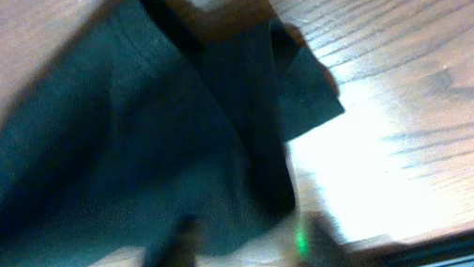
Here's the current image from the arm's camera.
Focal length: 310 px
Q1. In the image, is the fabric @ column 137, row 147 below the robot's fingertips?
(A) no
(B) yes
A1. A

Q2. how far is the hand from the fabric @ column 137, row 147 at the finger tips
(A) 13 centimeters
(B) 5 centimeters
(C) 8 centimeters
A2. A

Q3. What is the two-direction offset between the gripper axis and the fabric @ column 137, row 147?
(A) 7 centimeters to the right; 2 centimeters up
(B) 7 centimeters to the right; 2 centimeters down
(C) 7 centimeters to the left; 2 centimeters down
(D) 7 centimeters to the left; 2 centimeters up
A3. C

